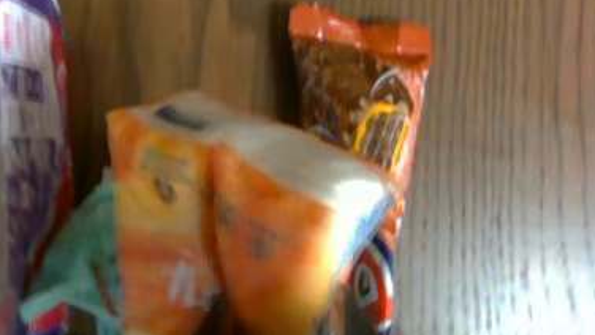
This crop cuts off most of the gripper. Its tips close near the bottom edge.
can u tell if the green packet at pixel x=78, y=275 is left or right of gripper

left

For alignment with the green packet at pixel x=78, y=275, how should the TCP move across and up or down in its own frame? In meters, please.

0.054 left; 0.021 down

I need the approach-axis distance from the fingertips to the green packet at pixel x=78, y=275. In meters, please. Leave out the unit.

0.042

